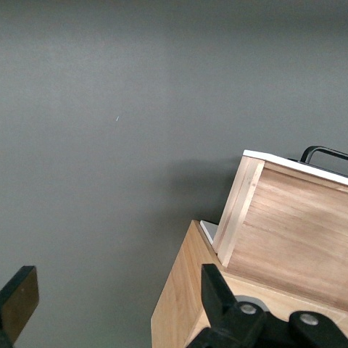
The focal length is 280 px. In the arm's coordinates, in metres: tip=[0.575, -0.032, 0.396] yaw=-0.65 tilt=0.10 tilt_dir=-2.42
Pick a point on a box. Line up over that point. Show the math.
Box: at (176, 304)
Where the gripper would land: (137, 170)
Offset right in the picture ≈ 0.068 m
Offset up in the picture ≈ -0.226 m
Picture right, in the arm's axes = (cos(yaw), sin(yaw)) = (cos(-0.65), sin(-0.65)) = (0.796, -0.605)
Picture up, in the arm's axes = (-sin(yaw), cos(yaw)) = (0.605, 0.796)
Move = offset right × picture right + offset up × picture up = 0.068 × (0.796, -0.605) + (-0.226) × (0.605, 0.796) = (-0.083, -0.221) m
Target = tip + move = (0.575, -0.032) + (-0.083, -0.221) = (0.492, -0.253) m
Length of the move = √((-0.083)² + (-0.221)²) = 0.236 m
Lined up before the move (within 0.02 m)? 0.236 ≥ 0.02, so no
